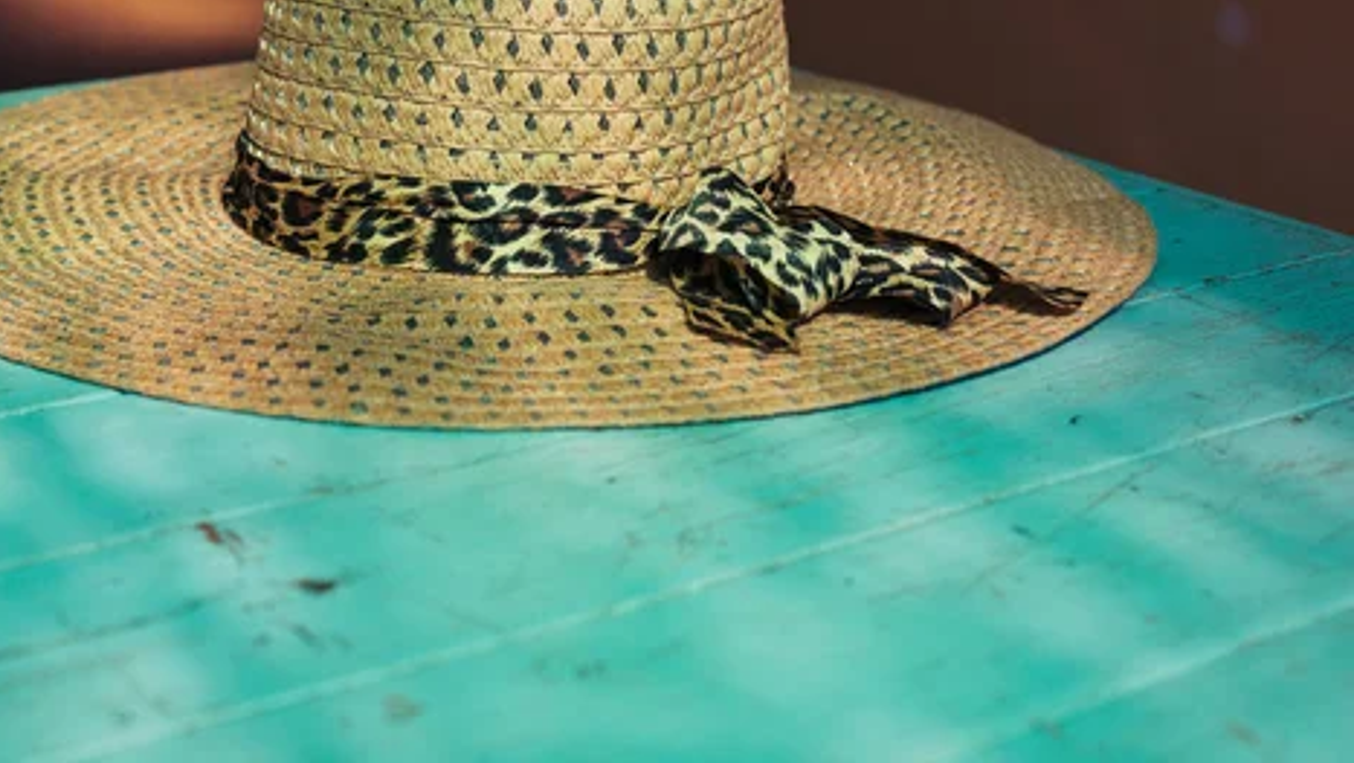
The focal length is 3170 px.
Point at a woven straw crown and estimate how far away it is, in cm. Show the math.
Position in the image: (520, 21)
Edge pixels: (271, 10), (781, 27)
Apparent size = √((781 - 271)² + (27 - 10)²) = 510 px
True size ≈ 16.5 cm
Distance from the camera = focal length × true size / apparent size = 3170 × 16.5 / 510 = 102.6 cm
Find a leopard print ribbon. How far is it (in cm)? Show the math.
Position in the image: (595, 230)
Edge pixels: (224, 201), (1082, 294)
Apparent size = √((1082 - 224)² + (294 - 201)²) = 863 px
True size ≈ 27.7 cm
Distance from the camera = focal length × true size / apparent size = 3170 × 27.7 / 863 = 101.7 cm
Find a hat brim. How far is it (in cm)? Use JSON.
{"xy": [418, 343], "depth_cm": 97.1}
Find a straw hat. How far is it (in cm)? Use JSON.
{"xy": [500, 178], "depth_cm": 101.6}
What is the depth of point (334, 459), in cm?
90.6
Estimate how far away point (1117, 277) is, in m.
1.05
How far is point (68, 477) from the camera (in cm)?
89.4
